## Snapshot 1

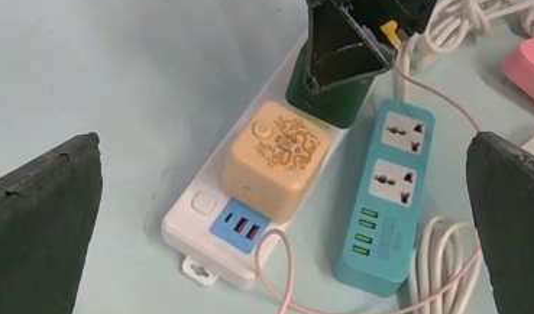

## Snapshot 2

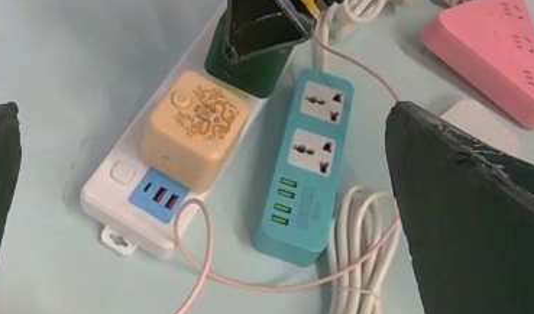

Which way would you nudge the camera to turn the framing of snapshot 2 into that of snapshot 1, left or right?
Left
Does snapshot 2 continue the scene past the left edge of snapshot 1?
No
